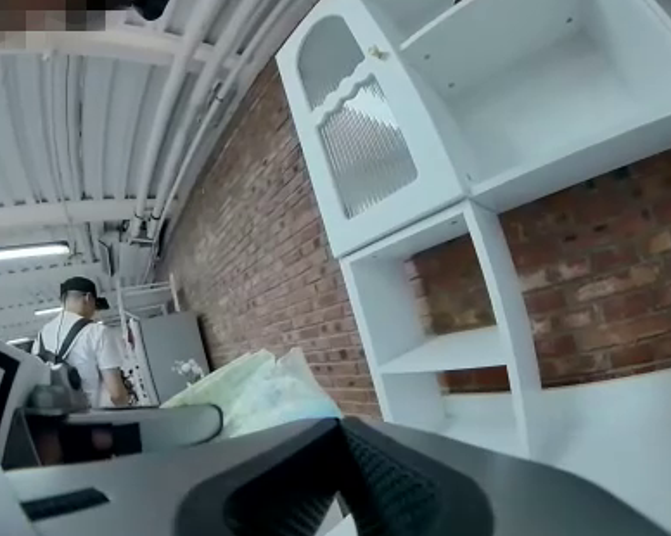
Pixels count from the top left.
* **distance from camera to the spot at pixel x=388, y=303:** 60.7 centimeters
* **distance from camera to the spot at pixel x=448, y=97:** 56.8 centimeters
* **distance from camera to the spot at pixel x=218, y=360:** 206.2 centimeters
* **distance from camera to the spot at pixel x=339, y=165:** 54.7 centimeters
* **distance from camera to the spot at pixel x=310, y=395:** 16.8 centimeters
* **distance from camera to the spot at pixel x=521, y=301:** 47.3 centimeters
